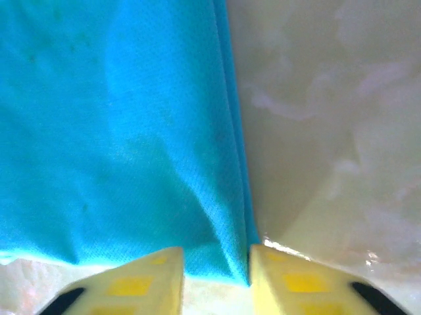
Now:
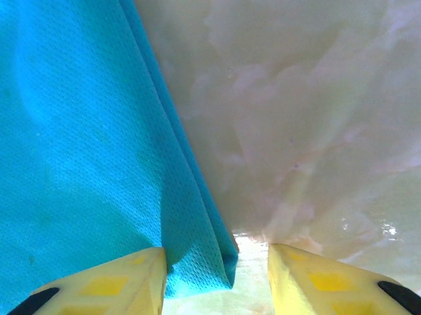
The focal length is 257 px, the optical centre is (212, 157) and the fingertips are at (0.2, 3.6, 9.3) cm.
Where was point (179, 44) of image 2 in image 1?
[301, 40]
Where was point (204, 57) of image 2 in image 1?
[328, 53]
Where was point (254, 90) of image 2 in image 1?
[385, 91]
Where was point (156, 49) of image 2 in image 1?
[272, 45]
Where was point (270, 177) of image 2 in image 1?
[390, 189]
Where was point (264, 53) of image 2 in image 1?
[403, 50]
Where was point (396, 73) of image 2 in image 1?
out of view
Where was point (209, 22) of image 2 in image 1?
[339, 16]
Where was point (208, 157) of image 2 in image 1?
[317, 160]
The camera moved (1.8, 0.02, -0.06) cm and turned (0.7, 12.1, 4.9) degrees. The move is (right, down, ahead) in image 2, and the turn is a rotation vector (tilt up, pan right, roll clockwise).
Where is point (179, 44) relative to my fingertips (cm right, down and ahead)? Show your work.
Same point in image 1: (301, 40)
Lens distortion: small
Without the rotation = (301, 40) rotated by (-0.7, -12.1, -4.9) degrees = (234, 44)
Parallax in x = 234 - 179 = 55 px
Pixels from centre = 234 - 212 = 22 px
Depth = (focal length × move right - pixels from centre × move ahead) / parallax = (257 × 1.8 - 22 × (-0.06)) / 55 = (462.6 - (-1.32)) / 55 = 463.92 / 55 = 8.4 cm
Right of the camera = (x - centre x) × depth / focal length = (179 - 212) × 8.4 / 257 = -1.1 cm
Down from the camera = (y - centre y) × depth / focal length = (44 - 157) × 8.4 / 257 = -3.7 cm
Offset = (right, down, depth) - fingertips = (-1.1, -3.7, 8.4) - (0.2, 3.6, 9.3) = (-1.3, -7.3, -0.9) cm
If I closed now, would that point be between the fingertips? no
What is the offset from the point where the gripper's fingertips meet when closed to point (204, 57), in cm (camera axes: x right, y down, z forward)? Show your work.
Same point in image 1: (328, 53)
Lens distortion: small
Without the rotation = (328, 53) rotated by (-0.7, -12.1, -4.9) degrees = (259, 57)
Parallax in x = 259 - 204 = 55 px
Pixels from centre = 259 - 212 = 47 px
Depth = (focal length × move right - pixels from centre × move ahead) / parallax = (257 × 1.8 - 47 × (-0.06)) / 55 = (462.6 - (-2.82)) / 55 = 465.42 / 55 = 8.5 cm
Right of the camera = (x - centre x) × depth / focal length = (204 - 212) × 8.5 / 257 = -0.3 cm
Down from the camera = (y - centre y) × depth / focal length = (57 - 157) × 8.5 / 257 = -3.3 cm
Offset = (right, down, depth) - fingertips = (-0.3, -3.3, 8.5) - (0.2, 3.6, 9.3) = (-0.5, -6.9, -0.8) cm
If I closed now, would that point be between the fingertips? no
